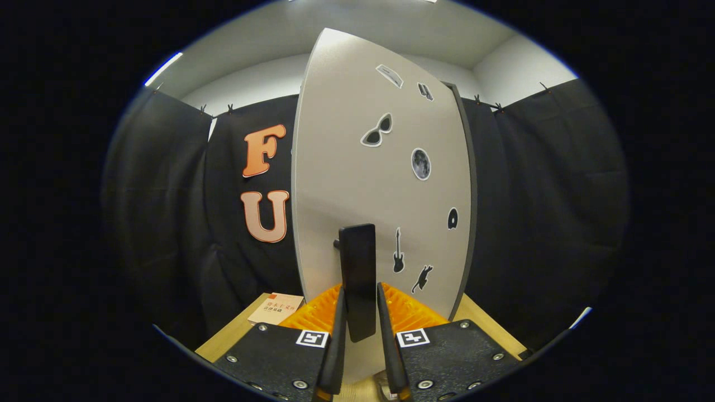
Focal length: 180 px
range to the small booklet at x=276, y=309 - 0.53 m
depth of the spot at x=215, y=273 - 0.71 m
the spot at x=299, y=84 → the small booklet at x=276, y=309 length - 1.22 m
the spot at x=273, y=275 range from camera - 0.79 m
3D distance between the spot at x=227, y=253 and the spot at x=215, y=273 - 0.17 m
